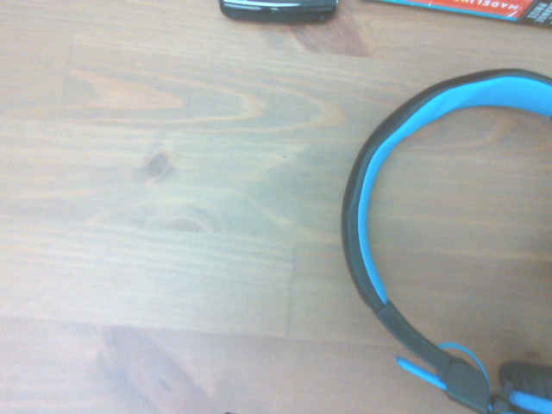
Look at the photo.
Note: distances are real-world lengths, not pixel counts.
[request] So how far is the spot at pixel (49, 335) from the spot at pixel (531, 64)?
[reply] 26.5cm
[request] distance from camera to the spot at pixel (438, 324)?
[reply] 24.8cm
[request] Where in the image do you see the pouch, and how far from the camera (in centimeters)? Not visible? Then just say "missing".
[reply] missing
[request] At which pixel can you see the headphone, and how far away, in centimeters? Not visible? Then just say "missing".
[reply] (405, 259), 25.0cm
